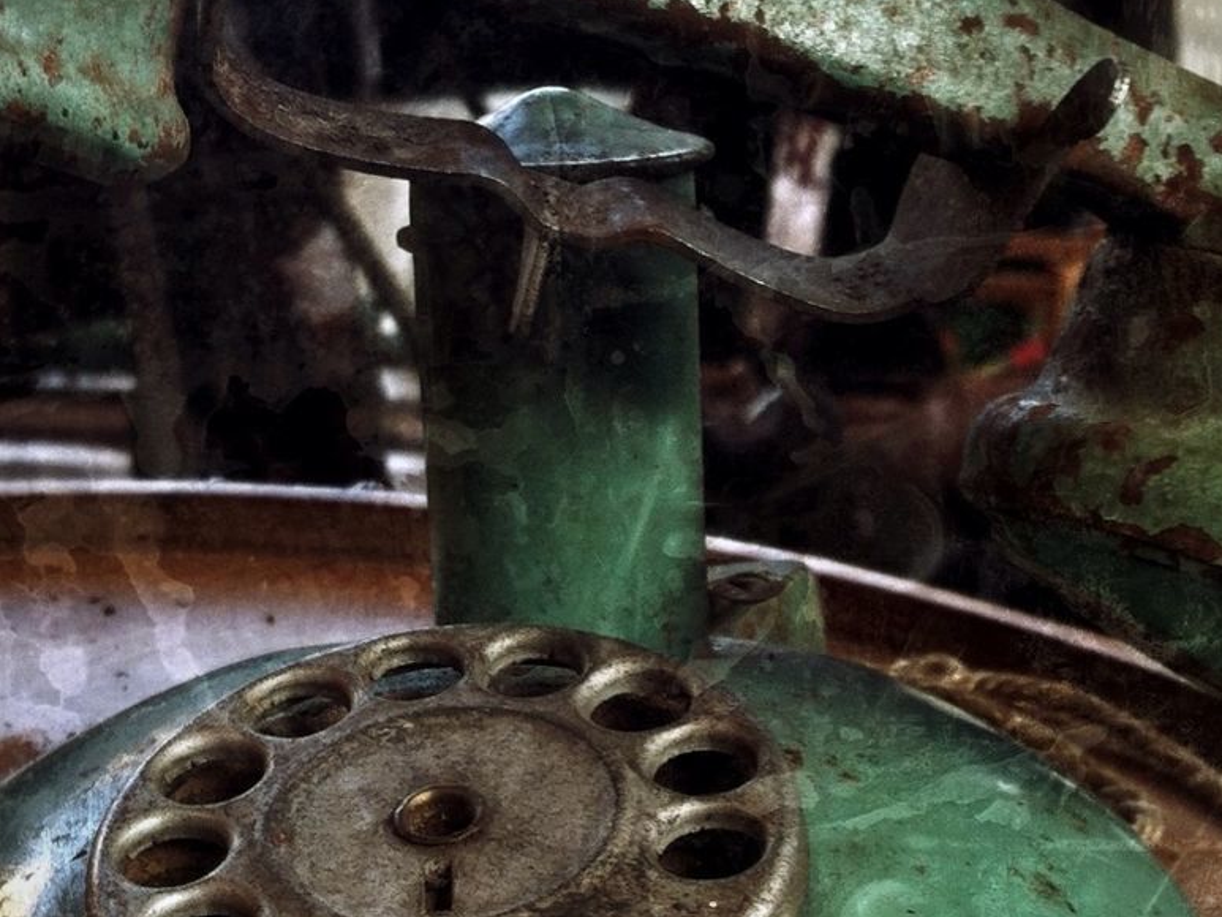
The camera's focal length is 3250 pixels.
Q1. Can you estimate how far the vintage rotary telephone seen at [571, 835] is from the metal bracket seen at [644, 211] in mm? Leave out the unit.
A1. 73

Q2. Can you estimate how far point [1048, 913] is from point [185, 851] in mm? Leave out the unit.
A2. 102

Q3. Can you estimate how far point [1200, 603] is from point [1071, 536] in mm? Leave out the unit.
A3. 18

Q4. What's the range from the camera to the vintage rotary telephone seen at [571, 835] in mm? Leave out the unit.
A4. 369

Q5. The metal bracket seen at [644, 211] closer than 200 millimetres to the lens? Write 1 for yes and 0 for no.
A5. 0

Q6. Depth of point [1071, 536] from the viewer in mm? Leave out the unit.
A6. 399

